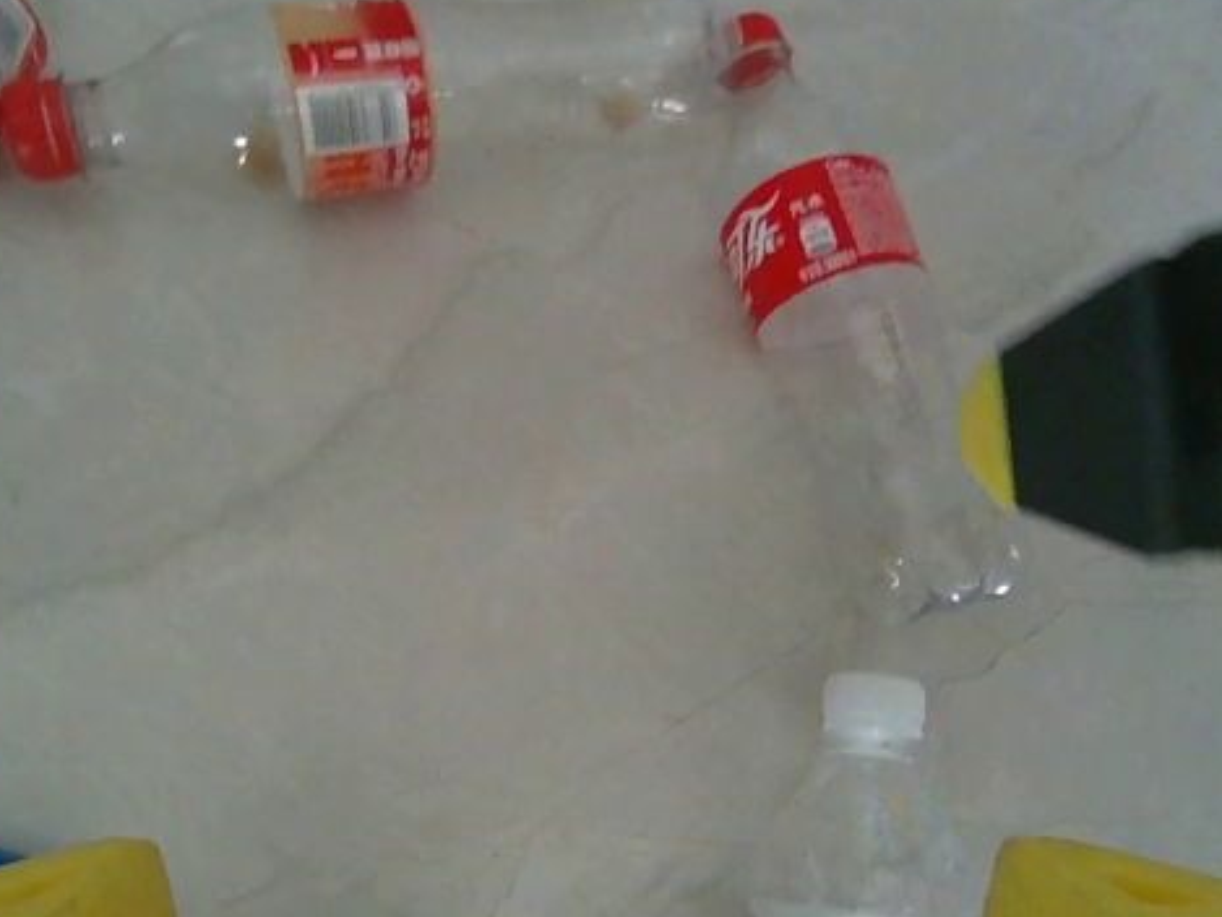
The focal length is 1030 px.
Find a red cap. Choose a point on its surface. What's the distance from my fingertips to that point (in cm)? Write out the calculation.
Where the fingertips would meet: at (580, 893), depth ≈ 9.3 cm
Red cap: at (40, 131), depth ≈ 30.7 cm
Forward = object depth - fingertip depth = 30.7 - 9.3 = 21.4 cm
Right of the fingertips ≈ -16.2 cm
Down from the fingertips ≈ -14.9 cm
Distance = √(forward² + right² + down²) = √(21.4² + (-16.2)² + (-14.9)²) = 30.7 cm
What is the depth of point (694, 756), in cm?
34.6
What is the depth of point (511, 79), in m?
0.345
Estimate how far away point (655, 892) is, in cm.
33.0
